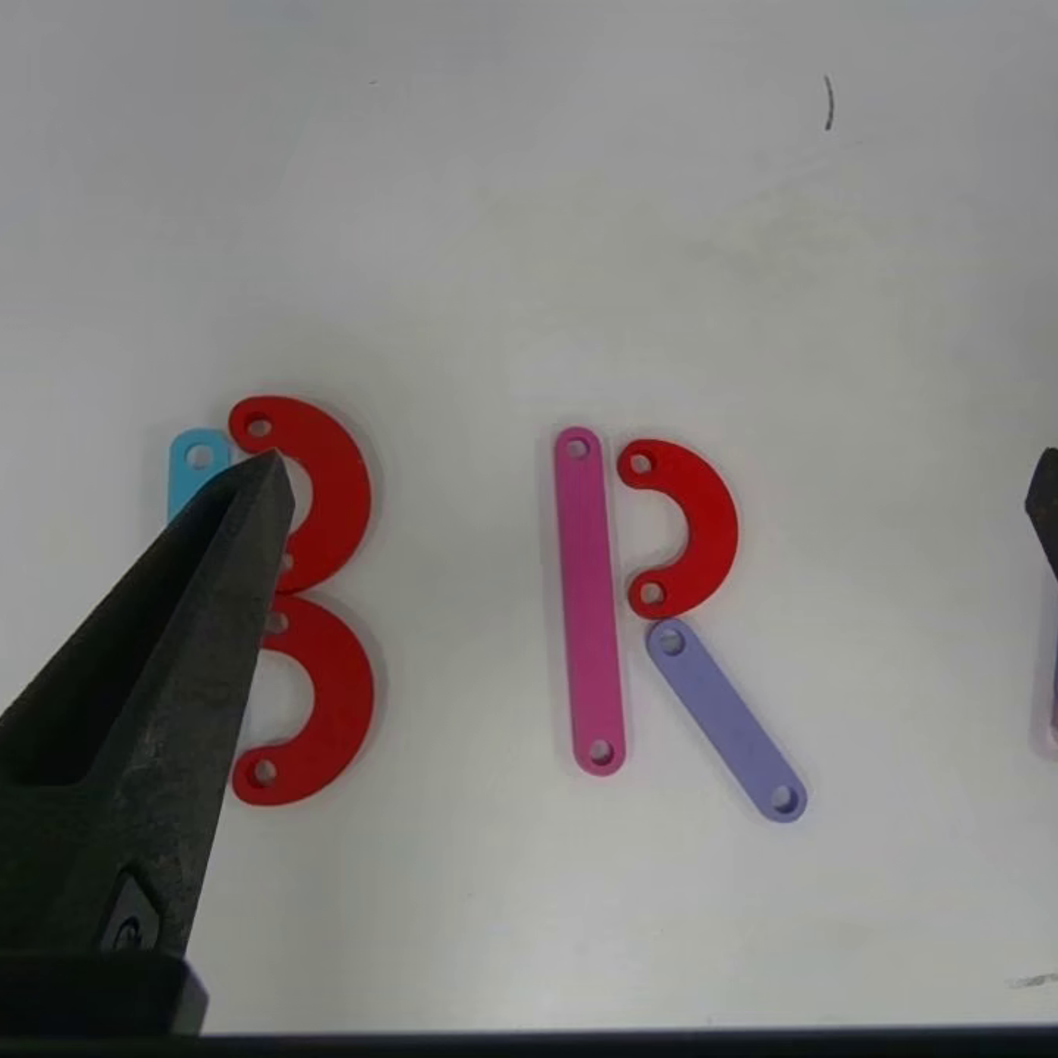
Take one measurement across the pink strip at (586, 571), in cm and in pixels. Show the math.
Physical span ~ 13.0 cm
Opposite edges: (576, 427), (601, 775)
Apparent span = sqrt((601 - 576)**2 + (775 - 427)**2) = 349 px
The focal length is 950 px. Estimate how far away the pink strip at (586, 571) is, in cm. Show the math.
Distance from the camera = focal length * physical span / apparent span = 950 * 13.0 / 349 = 35.4 cm
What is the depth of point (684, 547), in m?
0.366
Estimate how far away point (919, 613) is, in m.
0.377
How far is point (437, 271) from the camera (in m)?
0.372
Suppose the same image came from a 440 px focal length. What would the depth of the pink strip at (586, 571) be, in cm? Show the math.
Distance from the camera = focal length * physical span / apparent span = 440 * 13.0 / 349 = 16.4 cm
